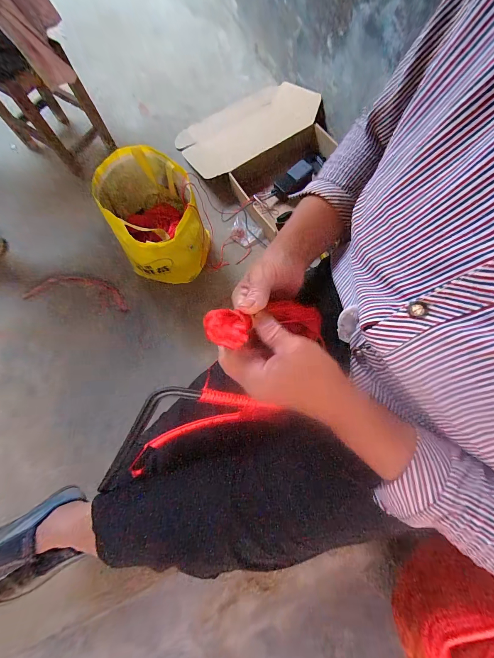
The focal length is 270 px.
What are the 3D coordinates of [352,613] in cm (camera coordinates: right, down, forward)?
(25.0, 67.4, 64.0)

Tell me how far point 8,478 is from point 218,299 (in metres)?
0.712

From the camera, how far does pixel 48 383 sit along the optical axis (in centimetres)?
76.4

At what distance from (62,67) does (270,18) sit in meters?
0.617

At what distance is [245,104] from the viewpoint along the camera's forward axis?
891 millimetres

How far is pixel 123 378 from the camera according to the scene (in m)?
0.730

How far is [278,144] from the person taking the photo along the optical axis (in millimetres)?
826

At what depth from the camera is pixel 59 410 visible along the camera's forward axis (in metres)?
0.723

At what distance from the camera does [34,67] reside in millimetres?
652

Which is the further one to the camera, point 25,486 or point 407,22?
point 25,486

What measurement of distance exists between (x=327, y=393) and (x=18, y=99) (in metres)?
1.075

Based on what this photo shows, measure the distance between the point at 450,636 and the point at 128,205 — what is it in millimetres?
1014

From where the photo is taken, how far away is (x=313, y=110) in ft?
2.708

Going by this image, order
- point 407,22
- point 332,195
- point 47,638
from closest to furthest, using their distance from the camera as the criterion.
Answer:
point 332,195, point 407,22, point 47,638

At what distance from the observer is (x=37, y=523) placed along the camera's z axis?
51.1 cm

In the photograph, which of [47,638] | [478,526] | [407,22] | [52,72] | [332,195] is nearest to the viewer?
[478,526]

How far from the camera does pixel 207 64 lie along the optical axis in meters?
1.008

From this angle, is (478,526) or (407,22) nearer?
(478,526)

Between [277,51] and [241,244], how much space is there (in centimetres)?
62.6

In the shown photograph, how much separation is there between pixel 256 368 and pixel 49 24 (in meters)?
0.998

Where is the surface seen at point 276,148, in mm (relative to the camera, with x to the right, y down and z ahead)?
(90, -557, 832)

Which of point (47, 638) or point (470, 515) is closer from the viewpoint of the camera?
point (470, 515)

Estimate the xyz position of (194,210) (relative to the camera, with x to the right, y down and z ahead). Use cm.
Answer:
(-12.0, -26.9, 61.3)
